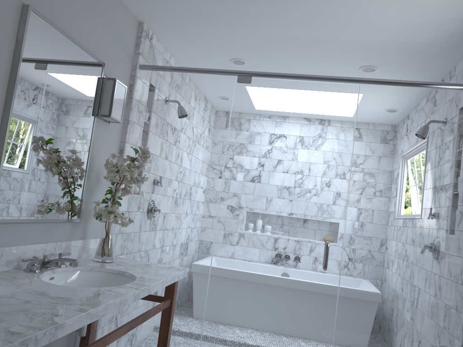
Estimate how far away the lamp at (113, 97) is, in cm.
257.0
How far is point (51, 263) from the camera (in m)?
1.98
